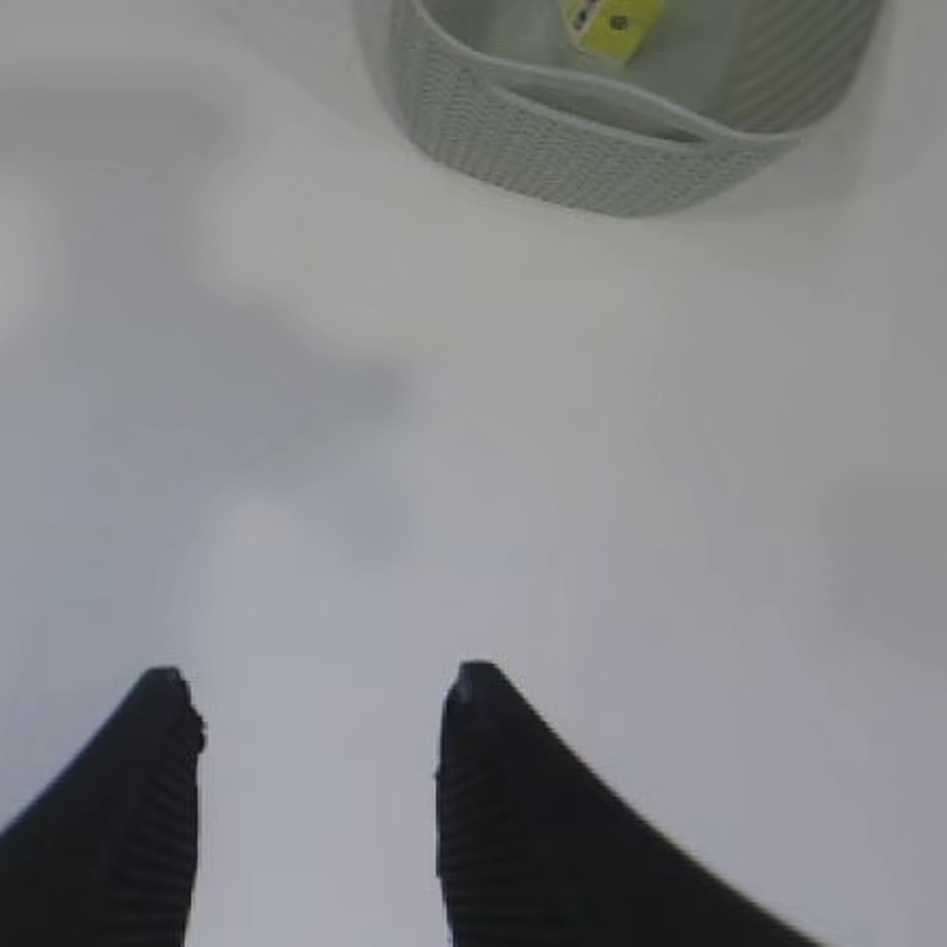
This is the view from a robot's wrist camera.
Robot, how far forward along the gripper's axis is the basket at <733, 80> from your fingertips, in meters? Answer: 0.328 meters.
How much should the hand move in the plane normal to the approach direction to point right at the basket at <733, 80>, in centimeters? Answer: Right: 16.7 centimeters; up: 4.3 centimeters.
